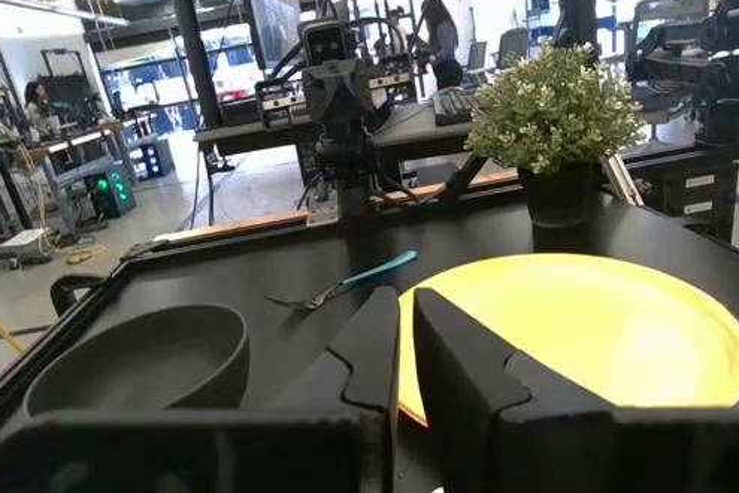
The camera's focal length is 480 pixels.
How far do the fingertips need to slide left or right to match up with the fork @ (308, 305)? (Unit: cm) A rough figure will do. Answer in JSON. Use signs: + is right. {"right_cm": -7}
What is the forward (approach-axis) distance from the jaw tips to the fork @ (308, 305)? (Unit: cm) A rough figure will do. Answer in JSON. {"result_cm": 38}
